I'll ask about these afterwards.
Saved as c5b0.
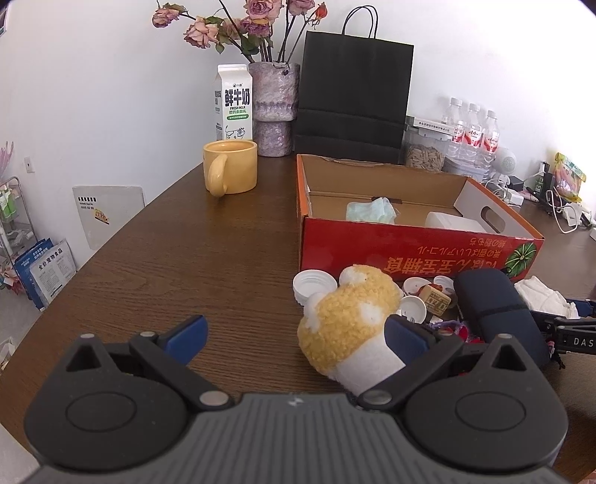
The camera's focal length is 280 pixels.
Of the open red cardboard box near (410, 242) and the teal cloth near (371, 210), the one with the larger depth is the teal cloth.
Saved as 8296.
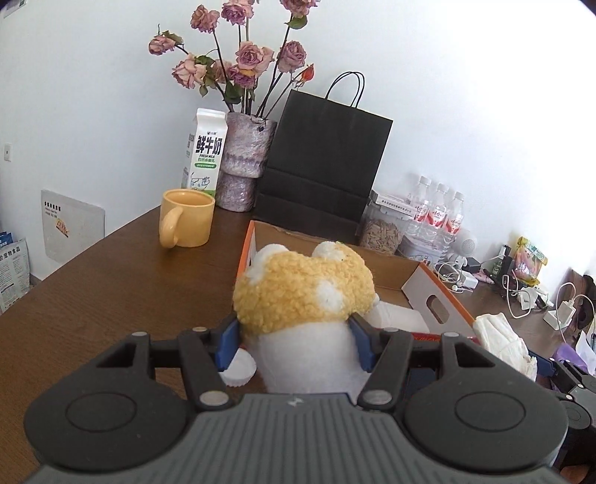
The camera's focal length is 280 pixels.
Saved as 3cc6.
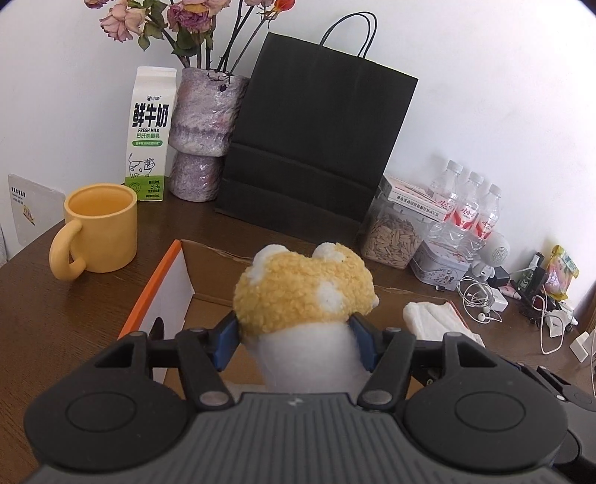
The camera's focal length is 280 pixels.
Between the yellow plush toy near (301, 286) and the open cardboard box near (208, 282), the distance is 18.7 centimeters.
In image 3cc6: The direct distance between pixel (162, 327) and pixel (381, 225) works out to 38.3 centimeters.
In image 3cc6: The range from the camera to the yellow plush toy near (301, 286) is 12.4 centimeters.
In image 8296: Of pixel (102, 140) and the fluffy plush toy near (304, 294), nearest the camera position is the fluffy plush toy near (304, 294).
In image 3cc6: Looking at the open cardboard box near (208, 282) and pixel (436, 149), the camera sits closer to the open cardboard box near (208, 282).
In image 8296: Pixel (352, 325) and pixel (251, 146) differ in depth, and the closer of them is pixel (352, 325).
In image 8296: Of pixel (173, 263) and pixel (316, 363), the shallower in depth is pixel (316, 363).
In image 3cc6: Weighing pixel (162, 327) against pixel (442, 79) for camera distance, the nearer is pixel (162, 327).
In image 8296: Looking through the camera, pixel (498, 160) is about 67.4 centimeters away.
